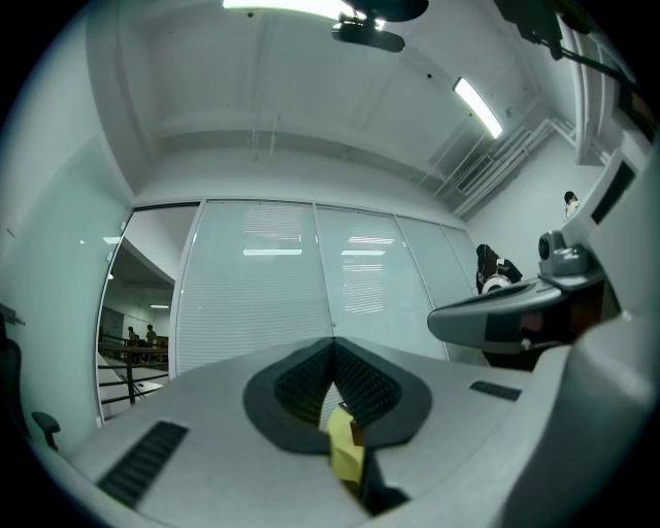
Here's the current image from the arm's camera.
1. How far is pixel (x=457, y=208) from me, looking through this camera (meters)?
around 2.716 m
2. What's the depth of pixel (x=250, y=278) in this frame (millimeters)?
around 1001 mm
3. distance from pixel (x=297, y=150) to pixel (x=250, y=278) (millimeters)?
around 2021 mm
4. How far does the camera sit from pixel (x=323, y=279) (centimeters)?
around 116.2 cm
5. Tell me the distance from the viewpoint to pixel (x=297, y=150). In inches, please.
around 77.4 in
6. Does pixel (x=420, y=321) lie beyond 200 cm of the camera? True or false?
false
